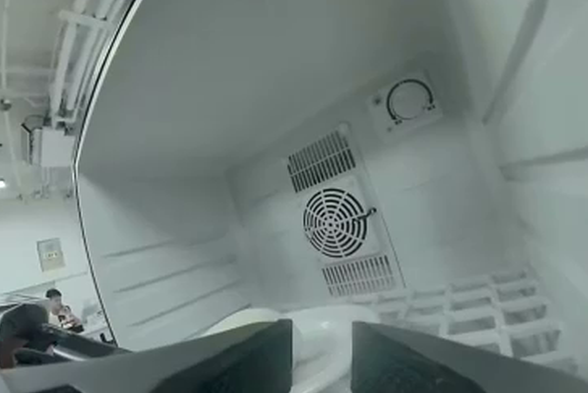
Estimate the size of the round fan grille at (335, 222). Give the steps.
Actual span ~ 8.0 cm
Opposite edges: (326, 256), (344, 191)
Span in the image = sqrt((344 - 326)**2 + (256 - 191)**2) = 67 px
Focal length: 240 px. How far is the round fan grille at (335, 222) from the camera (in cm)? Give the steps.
Depth = focal length * actual span / span in the image = 240 * 8.0 / 67 = 28.7 cm
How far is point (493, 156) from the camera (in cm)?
17.6
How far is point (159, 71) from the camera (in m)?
0.143
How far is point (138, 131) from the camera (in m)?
0.197
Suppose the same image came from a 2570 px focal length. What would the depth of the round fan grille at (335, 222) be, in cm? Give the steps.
Depth = focal length * actual span / span in the image = 2570 * 8.0 / 67 = 306.9 cm
